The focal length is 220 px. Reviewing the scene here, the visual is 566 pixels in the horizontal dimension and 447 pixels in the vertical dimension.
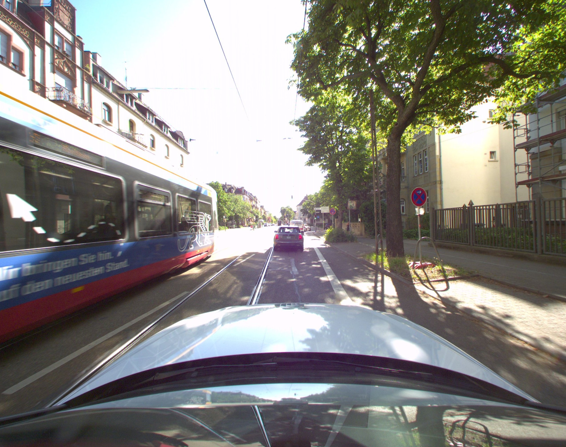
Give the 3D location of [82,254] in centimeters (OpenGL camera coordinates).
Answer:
(-308, -47, -342)

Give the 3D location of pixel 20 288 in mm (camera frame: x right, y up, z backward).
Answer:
(-3070, -746, -2626)

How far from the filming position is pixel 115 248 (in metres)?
4.02

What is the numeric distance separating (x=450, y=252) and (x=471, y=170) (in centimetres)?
1532

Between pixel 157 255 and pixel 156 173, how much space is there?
6.63 ft

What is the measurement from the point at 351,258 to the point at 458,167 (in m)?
17.2

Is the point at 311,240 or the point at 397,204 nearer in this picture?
the point at 397,204

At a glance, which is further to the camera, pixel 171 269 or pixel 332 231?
pixel 332 231

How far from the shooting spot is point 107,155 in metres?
3.98

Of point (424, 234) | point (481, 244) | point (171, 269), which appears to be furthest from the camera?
point (424, 234)

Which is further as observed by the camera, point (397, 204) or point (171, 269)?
point (397, 204)

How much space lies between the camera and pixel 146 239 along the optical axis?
5.00 m

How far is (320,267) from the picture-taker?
24.8 ft

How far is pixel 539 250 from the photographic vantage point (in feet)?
22.6

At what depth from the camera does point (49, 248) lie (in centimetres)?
292

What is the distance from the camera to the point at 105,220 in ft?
22.0

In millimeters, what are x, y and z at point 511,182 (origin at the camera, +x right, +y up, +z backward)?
(20081, 3580, -18388)

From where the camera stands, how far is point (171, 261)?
604cm

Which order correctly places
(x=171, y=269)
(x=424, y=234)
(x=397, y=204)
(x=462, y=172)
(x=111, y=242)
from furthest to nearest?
(x=462, y=172) → (x=424, y=234) → (x=397, y=204) → (x=171, y=269) → (x=111, y=242)

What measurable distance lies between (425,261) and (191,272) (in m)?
7.81

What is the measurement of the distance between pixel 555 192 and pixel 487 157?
10.5 metres

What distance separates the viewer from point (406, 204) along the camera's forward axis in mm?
23737

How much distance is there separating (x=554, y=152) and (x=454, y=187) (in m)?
8.66
